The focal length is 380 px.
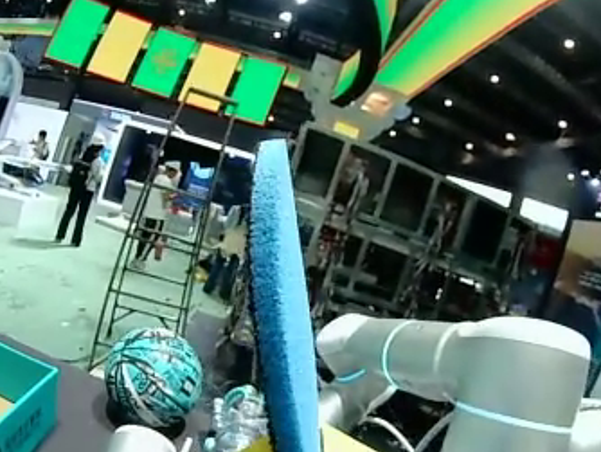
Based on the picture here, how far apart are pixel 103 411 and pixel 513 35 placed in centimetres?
629.8

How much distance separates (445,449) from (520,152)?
7509 millimetres

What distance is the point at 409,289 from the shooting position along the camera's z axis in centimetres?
235.0

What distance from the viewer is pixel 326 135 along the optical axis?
2217mm

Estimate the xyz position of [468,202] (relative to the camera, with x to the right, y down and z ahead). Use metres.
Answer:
(1.109, -0.184, 2.366)

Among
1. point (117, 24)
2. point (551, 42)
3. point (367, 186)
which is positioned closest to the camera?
point (367, 186)

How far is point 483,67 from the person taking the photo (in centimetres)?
565.7

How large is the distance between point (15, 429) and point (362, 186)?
2098 mm

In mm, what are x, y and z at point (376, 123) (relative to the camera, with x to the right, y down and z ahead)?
(1349, -1893, 6674)

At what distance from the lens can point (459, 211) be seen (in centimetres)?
238.1

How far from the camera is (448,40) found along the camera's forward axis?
15.767 feet

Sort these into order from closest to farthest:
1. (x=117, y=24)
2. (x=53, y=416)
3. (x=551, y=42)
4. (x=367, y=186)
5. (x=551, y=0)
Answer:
(x=53, y=416) → (x=367, y=186) → (x=551, y=0) → (x=551, y=42) → (x=117, y=24)

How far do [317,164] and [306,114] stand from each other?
207.44 inches

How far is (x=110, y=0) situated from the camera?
602.1 cm

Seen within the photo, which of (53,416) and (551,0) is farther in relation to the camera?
(551,0)

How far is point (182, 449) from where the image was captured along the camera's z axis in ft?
2.34

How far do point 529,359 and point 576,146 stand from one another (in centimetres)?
771.4

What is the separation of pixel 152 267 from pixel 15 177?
3.09m

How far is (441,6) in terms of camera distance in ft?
14.04

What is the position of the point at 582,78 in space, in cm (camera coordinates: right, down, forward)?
(432.2, -258.2, 450.4)

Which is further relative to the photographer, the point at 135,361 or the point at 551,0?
the point at 551,0

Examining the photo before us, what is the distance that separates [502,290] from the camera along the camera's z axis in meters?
2.35
